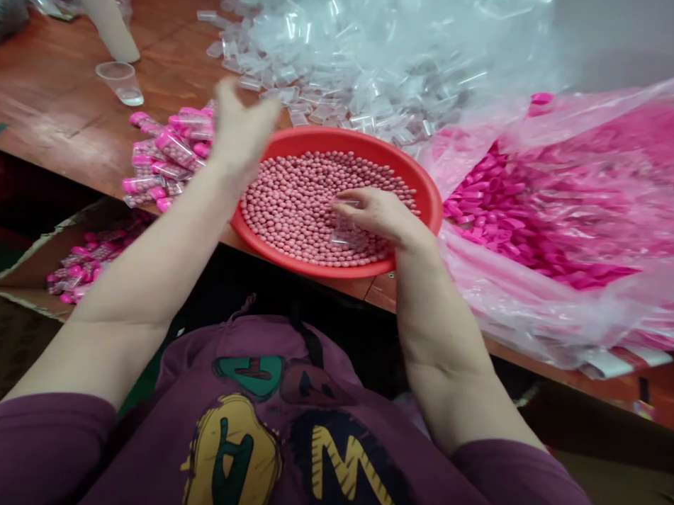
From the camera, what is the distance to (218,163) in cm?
17.2

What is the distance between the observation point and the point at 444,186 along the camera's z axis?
48.7 centimetres

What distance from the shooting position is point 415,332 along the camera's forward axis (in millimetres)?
308

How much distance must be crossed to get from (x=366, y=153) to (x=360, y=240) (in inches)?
8.11

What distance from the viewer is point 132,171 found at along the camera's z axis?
340 millimetres

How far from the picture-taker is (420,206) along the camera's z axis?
406 millimetres

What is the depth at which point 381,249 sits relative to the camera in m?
0.377

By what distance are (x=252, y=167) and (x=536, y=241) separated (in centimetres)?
60.2

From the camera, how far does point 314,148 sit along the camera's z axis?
0.399 metres

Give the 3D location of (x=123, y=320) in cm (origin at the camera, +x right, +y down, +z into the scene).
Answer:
(-17.5, 7.7, 14.7)

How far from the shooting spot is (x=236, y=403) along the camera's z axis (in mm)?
177

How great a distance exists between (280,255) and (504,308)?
1.218ft

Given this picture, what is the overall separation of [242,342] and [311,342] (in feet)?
0.361

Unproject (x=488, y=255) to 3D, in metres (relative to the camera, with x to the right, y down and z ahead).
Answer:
(0.256, 0.005, 0.492)

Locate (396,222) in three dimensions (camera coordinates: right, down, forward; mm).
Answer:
(67, -50, 304)

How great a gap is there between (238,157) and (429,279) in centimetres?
26.5

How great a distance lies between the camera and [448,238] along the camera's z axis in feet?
1.600
